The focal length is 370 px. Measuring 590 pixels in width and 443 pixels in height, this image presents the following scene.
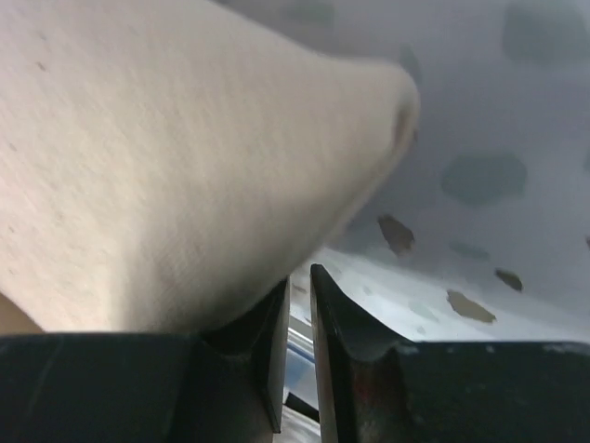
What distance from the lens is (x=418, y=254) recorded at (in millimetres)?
122

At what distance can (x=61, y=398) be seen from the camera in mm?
31

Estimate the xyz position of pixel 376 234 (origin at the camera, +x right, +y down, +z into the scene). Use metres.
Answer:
(0.029, 0.005, 0.127)

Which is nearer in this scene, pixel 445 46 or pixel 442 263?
pixel 445 46

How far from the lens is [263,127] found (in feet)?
0.295

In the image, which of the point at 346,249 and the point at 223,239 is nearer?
the point at 223,239

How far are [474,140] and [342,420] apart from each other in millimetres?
62

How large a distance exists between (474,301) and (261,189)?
8.5 centimetres

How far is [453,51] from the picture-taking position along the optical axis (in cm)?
6.5

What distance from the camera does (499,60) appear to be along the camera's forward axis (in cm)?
6.2

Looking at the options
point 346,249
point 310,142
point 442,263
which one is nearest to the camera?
point 310,142

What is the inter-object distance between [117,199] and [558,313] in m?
0.128

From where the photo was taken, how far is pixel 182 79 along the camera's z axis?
90 millimetres

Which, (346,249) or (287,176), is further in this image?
(346,249)

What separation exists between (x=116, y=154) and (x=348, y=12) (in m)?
0.065

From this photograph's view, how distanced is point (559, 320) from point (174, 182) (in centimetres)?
11.8

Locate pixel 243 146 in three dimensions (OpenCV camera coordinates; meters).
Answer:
(-0.013, -0.018, 0.091)

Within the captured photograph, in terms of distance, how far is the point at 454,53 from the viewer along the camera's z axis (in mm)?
65

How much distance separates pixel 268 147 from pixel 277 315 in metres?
0.044

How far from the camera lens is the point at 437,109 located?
76mm

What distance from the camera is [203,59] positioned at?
0.089 metres

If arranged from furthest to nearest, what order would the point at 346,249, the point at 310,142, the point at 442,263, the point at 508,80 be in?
the point at 346,249
the point at 442,263
the point at 310,142
the point at 508,80

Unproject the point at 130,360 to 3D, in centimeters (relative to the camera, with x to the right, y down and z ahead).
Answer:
(-1.5, 1.2, 3.3)
